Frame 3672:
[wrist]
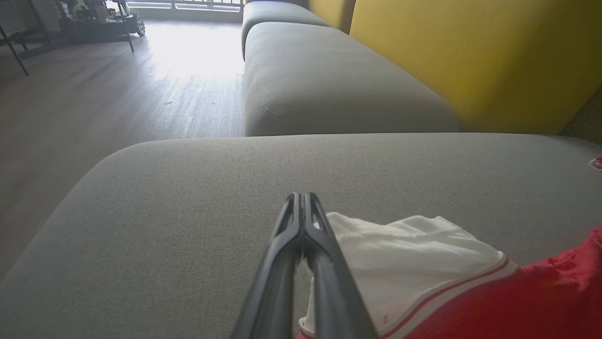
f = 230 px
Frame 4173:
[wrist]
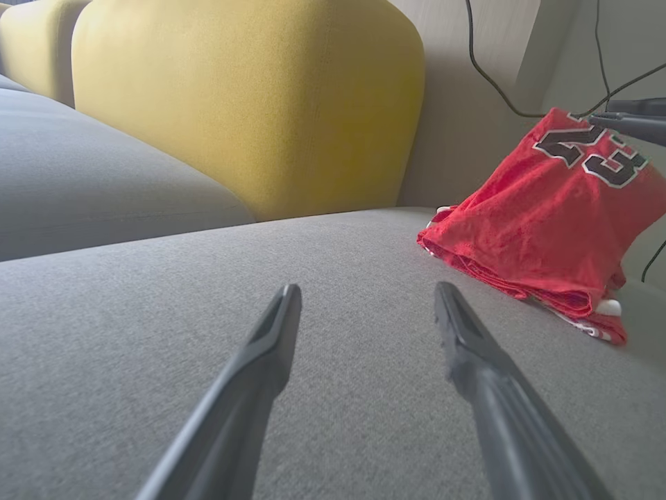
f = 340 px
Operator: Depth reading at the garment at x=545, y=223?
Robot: 25.3 centimeters
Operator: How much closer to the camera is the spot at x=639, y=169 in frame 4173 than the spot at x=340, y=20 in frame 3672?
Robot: 112.5 centimeters
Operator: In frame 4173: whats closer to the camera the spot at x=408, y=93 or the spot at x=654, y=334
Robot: the spot at x=654, y=334
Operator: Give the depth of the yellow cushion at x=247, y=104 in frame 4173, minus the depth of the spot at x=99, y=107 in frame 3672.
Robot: -52.7 centimeters
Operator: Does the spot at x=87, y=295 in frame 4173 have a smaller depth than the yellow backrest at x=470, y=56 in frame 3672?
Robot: yes
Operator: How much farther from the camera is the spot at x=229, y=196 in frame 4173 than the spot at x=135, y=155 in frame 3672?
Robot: 20.0 centimeters
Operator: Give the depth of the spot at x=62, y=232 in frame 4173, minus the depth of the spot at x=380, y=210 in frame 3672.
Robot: 11.2 centimeters
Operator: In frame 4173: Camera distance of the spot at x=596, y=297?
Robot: 22.4 centimeters
